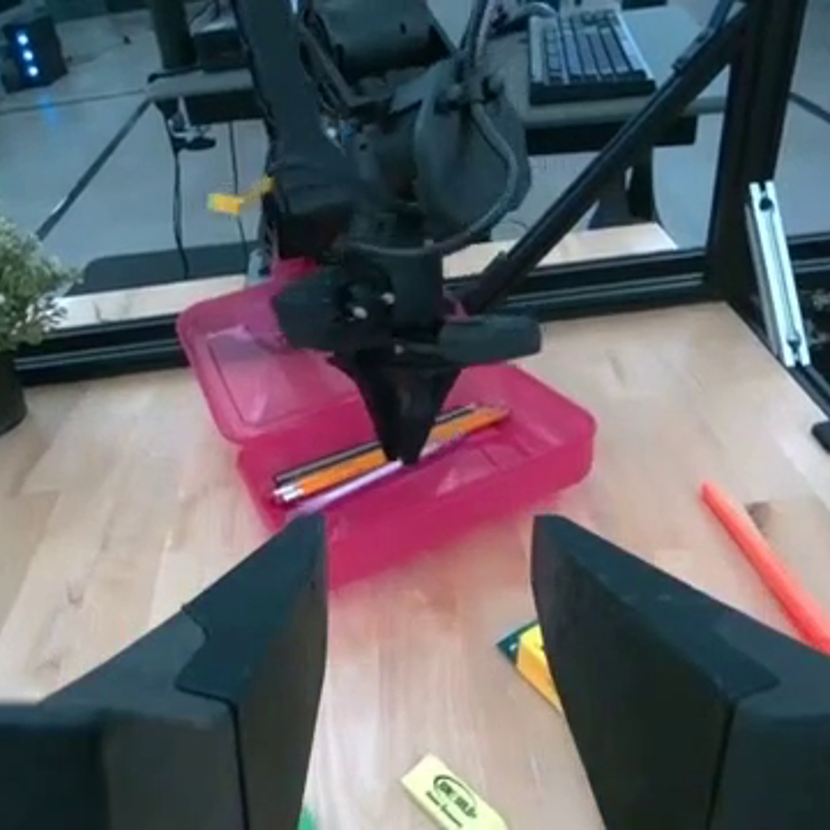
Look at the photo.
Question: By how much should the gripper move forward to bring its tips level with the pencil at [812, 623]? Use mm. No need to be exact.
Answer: 223 millimetres forward.

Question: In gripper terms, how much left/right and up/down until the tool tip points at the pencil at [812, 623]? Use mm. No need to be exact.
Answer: It needs 216 millimetres to the right and 169 millimetres down.

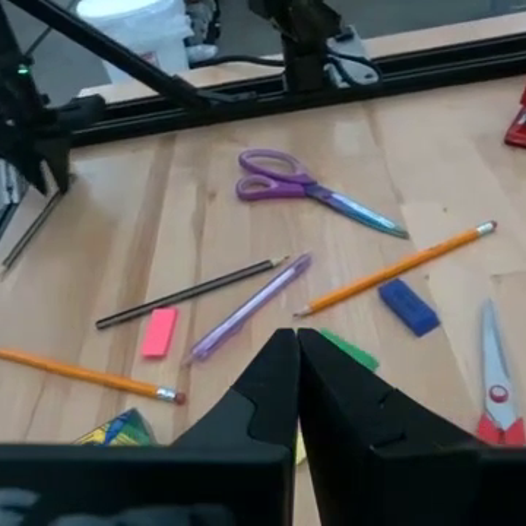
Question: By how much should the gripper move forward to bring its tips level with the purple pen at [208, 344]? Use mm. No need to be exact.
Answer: 218 millimetres forward.

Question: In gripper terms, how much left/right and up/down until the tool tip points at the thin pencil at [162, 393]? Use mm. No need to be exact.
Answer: It needs 72 millimetres to the left and 149 millimetres down.

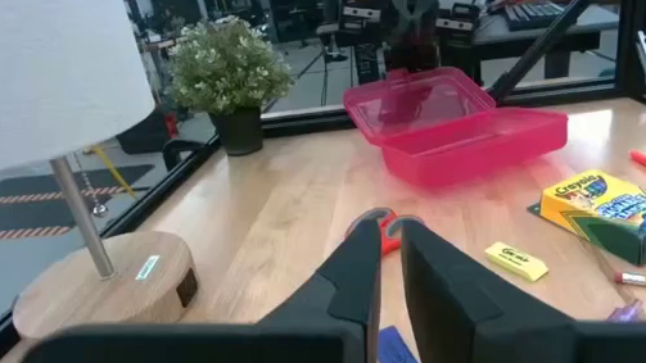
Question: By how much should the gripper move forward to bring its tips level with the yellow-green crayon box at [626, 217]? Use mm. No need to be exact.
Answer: 213 millimetres forward.

